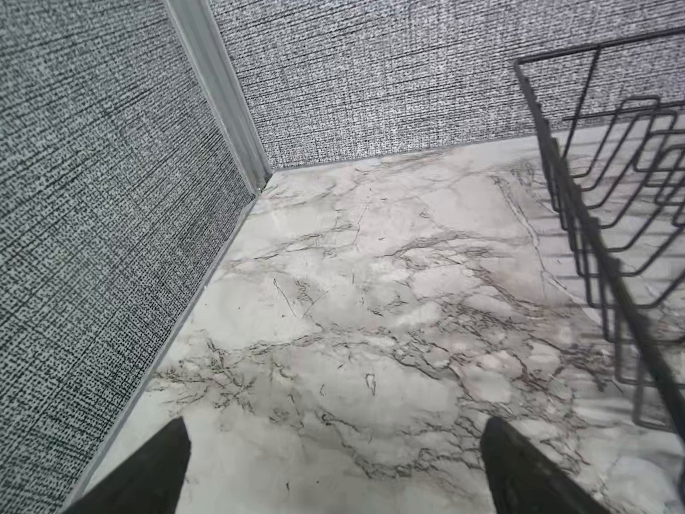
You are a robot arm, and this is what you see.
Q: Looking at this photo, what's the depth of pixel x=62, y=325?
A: 26.2 centimeters.
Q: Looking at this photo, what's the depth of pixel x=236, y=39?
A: 45.0 centimeters.
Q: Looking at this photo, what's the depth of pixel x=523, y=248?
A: 28.3 centimeters.
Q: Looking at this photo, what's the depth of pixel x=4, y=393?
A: 22.1 centimeters.
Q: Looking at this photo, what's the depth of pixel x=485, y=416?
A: 19.3 centimeters.
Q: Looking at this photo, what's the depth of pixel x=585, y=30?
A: 38.9 centimeters.
